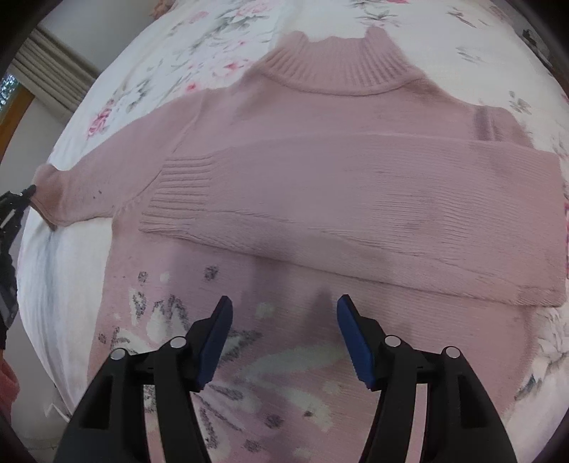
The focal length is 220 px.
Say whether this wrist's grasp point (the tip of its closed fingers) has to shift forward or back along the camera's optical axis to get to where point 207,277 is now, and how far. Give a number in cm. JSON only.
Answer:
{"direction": "forward", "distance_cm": 3.2}

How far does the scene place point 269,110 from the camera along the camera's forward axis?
18.6cm

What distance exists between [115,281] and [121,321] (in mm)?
44

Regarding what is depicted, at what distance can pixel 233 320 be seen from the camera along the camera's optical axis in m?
0.147

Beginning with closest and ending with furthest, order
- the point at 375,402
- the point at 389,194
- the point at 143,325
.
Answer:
the point at 375,402 < the point at 389,194 < the point at 143,325

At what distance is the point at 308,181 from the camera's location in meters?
0.158

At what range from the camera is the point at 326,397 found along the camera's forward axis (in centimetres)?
11.4

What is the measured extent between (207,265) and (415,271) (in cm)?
15.1

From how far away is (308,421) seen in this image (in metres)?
0.110

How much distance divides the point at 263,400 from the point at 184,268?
12.2 cm

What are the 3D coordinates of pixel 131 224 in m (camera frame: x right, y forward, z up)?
(-0.166, 0.197, 0.018)

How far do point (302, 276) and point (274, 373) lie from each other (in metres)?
0.070

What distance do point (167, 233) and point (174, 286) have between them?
50 millimetres

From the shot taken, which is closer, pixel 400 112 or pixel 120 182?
pixel 400 112

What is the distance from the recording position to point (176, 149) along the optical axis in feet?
0.678

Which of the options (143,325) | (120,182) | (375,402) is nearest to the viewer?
(375,402)

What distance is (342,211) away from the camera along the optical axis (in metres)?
0.146

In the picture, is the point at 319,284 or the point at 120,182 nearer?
the point at 319,284

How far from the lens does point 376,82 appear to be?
6.30 inches

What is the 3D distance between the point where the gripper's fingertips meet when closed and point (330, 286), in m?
0.031

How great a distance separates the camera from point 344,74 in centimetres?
17.5

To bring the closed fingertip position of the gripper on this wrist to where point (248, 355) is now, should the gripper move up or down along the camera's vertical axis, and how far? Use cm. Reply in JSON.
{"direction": "down", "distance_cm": 4.3}

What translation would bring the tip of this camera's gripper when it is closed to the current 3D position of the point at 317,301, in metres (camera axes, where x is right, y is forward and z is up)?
(0.021, 0.006, -0.002)

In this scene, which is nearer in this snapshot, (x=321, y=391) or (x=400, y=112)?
(x=321, y=391)

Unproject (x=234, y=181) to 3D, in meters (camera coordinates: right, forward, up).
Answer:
(-0.041, 0.176, 0.051)

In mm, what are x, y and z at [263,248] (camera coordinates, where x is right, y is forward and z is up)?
(-14, 155, -5)

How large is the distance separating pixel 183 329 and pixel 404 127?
0.822 ft
